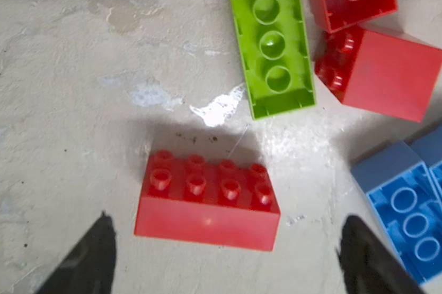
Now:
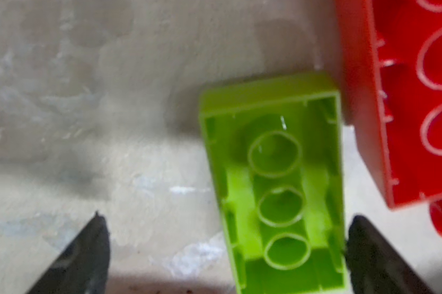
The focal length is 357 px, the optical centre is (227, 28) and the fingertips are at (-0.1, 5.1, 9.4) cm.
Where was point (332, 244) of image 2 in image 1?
[304, 72]
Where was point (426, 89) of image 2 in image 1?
out of view
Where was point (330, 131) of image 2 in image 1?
out of view
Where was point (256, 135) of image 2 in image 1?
out of view
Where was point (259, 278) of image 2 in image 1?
[261, 103]
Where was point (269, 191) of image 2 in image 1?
[266, 34]
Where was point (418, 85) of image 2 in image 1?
out of view
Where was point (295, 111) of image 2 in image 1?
out of view
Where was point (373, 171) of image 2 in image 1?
[318, 16]
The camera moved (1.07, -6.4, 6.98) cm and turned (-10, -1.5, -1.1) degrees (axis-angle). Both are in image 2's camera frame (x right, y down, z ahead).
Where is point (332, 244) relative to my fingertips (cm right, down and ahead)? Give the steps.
Match in image 1: (304, 72)
Lens distortion: small
Corrected for the turn = (304, 72) rotated by (10, 1.5, 1.1) degrees = (313, 11)
Disparity in y = 11 - 244 = -233 px
Pixels from centre = 11 - 28 = -17 px
Depth = (focal length * move down - pixels from centre * move ahead) / disparity = (357 * (-6.4) - (-17) * 6.98) / (-233) = (-2284.8 - (-118.66)) / (-233) = -2166.14 / (-233) = 9.3 cm
Right of the camera ≈ 2.7 cm
Down from the camera ≈ 5.3 cm
Offset = (right, down, depth) - fingertips = (2.7, 5.3, 9.3) - (-0.1, 5.1, 9.4) = (2.8, 0.2, -0.1) cm
Would the fingertips close on that exact spot? maybe
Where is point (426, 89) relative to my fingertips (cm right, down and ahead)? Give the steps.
Match in image 1: out of view, so can't triangulate
Estimated depth ≈ 7.5 cm
Right of the camera = (x - centre x) * depth / focal length = (426 - 227) * 7.5 / 357 = 4.2 cm
Down from the camera = (y - centre y) * depth / focal length = (89 - 28) * 7.5 / 357 = 1.3 cm
Offset = (right, down, depth) - fingertips = (4.2, 1.3, 7.5) - (-0.1, 5.1, 9.4) = (4.3, -3.8, -1.9) cm
Would the fingertips close on that exact spot? no
